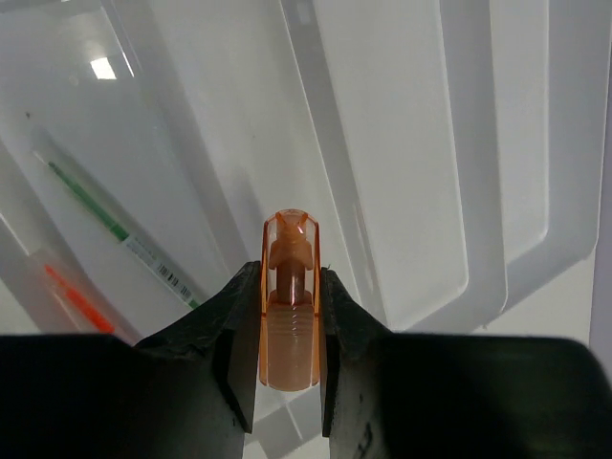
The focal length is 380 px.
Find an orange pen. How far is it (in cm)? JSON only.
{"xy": [290, 253], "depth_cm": 14.6}
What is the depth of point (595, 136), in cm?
28.3
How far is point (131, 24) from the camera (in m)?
0.161
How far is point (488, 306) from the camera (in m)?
0.291
